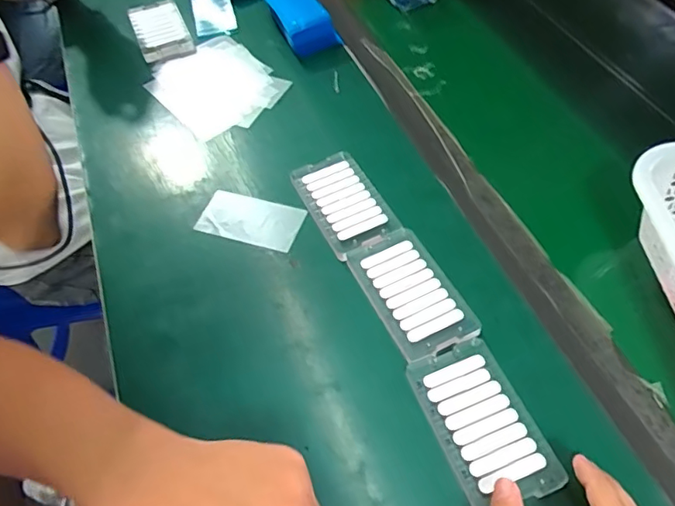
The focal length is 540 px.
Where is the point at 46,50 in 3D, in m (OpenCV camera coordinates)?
(-0.547, -0.379, 1.035)

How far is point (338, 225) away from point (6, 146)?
0.327 meters

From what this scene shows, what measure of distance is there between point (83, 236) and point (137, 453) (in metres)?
0.549

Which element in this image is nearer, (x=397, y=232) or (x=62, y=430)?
(x=62, y=430)

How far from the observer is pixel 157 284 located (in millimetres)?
516

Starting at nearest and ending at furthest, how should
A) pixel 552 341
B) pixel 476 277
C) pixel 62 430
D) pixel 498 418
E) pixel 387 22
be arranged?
pixel 62 430 → pixel 498 418 → pixel 552 341 → pixel 476 277 → pixel 387 22

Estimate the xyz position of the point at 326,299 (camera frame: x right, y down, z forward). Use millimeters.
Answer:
(-9, 41, 476)

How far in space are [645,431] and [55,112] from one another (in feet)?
2.759

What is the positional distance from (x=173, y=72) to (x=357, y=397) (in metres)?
0.500

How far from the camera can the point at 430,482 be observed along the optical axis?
0.377m

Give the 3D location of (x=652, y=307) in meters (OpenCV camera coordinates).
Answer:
(0.280, 0.048, 0.470)

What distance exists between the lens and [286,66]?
694 millimetres

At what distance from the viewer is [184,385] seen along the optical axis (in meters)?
0.445

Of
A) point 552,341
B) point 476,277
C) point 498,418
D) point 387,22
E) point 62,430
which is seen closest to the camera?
point 62,430

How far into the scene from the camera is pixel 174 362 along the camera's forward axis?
45.8 cm

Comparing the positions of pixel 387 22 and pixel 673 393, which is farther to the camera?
pixel 387 22

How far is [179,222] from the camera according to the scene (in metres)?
0.550

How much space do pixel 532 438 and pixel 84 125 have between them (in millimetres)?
592

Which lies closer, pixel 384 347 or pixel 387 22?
pixel 384 347

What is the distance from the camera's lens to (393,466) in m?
0.390

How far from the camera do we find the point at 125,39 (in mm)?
744

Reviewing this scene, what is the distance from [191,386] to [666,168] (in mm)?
444

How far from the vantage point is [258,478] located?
0.912 feet
